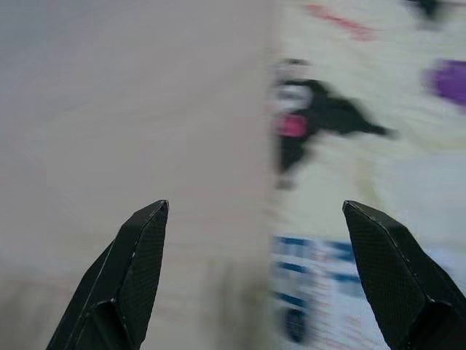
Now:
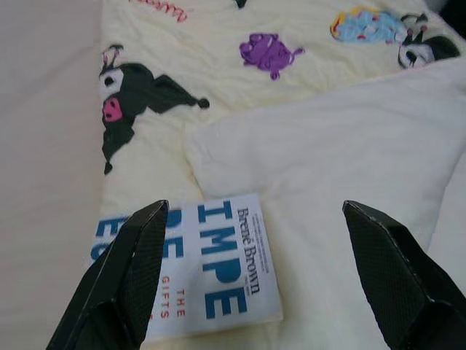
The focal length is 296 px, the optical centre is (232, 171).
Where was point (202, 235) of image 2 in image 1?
hidden
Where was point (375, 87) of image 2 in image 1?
out of view
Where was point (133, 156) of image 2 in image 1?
[313, 178]
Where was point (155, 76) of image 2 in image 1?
[337, 97]
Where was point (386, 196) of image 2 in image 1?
out of view
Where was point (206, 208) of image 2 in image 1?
hidden
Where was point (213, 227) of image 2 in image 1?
hidden
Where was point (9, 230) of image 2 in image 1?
[183, 224]
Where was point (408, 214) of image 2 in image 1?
out of view
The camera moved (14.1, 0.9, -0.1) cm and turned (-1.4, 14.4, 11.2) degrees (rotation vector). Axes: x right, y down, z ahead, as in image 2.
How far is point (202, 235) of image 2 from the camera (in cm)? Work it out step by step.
Same point in image 1: hidden, so can't triangulate
Estimated depth ≈ 33.3 cm
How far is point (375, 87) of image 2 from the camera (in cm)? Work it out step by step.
Same point in image 1: out of view, so can't triangulate
Estimated depth ≈ 41.5 cm
